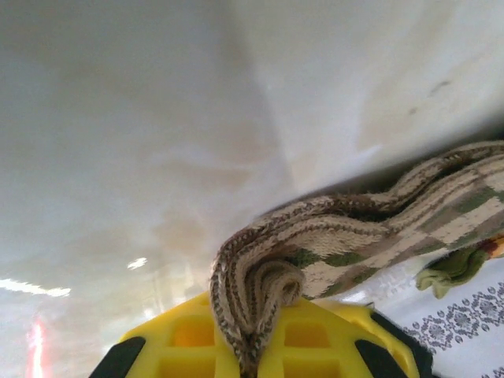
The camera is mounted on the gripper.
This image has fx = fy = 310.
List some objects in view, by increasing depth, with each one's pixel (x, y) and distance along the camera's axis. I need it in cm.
green cloth: [457, 268]; 24.1 cm
white patterned cloth: [463, 330]; 65.7 cm

